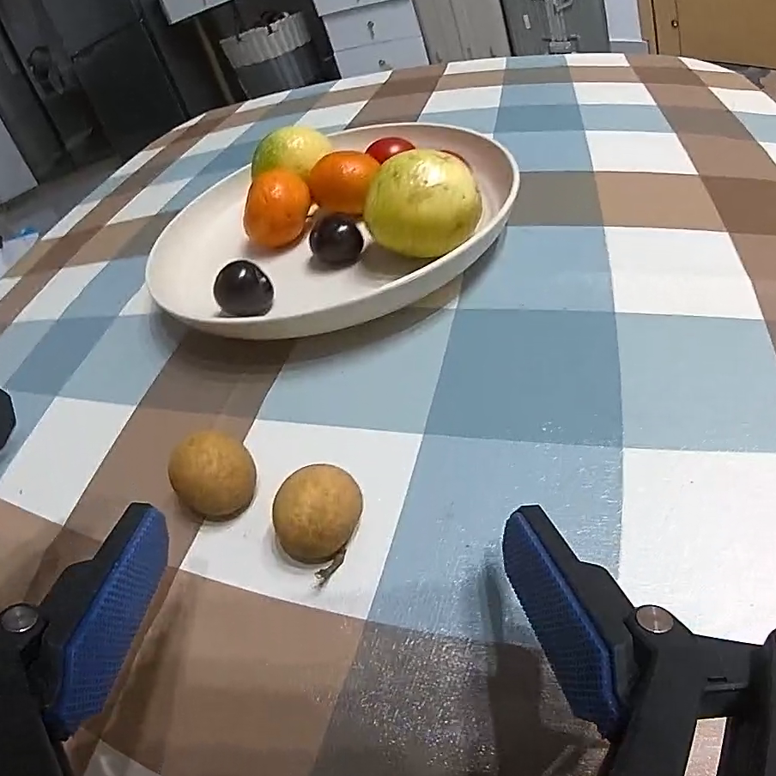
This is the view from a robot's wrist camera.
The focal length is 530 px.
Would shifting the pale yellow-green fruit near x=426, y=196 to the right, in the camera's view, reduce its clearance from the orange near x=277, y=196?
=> no
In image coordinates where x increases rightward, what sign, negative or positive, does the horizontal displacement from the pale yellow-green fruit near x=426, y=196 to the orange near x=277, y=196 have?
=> negative
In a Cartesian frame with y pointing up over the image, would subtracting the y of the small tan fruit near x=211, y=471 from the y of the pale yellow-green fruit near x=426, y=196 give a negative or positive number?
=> positive
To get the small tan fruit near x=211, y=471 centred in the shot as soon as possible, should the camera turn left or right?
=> left
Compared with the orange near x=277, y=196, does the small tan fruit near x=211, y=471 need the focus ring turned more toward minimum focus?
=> yes
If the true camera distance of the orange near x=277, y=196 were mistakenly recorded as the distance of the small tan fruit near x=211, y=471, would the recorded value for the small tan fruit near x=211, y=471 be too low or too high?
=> too high
